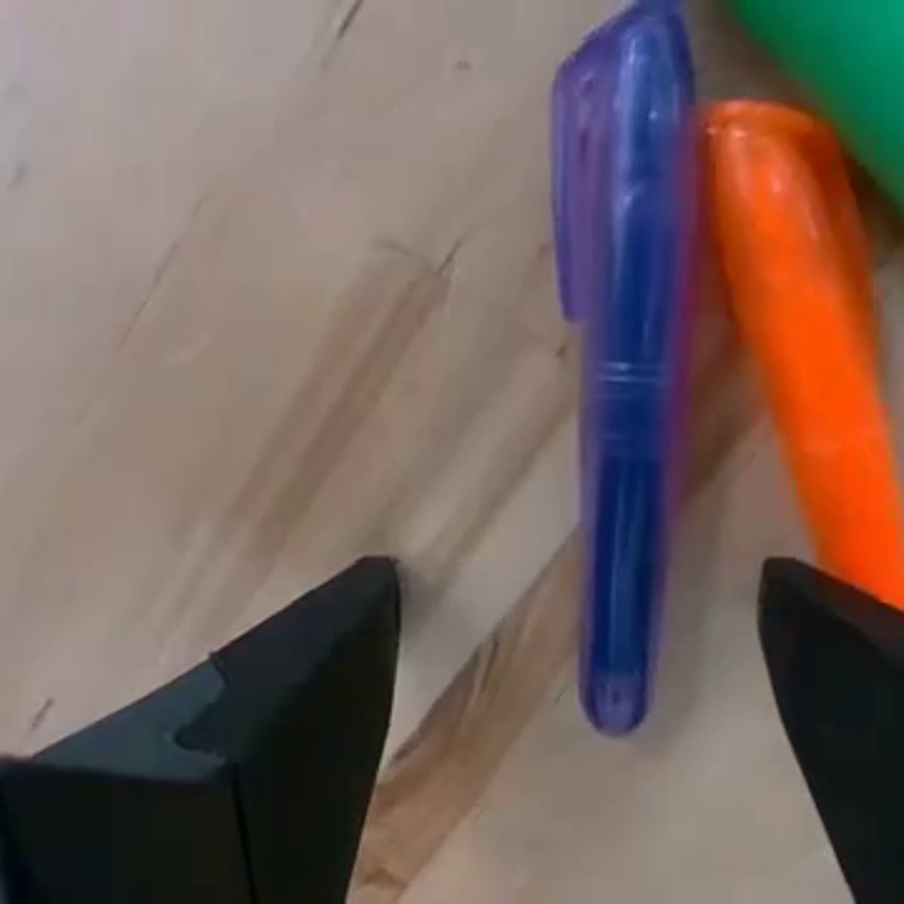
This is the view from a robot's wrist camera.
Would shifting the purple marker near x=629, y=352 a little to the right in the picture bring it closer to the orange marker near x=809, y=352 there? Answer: yes
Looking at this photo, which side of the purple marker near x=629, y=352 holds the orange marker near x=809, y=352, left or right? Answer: right
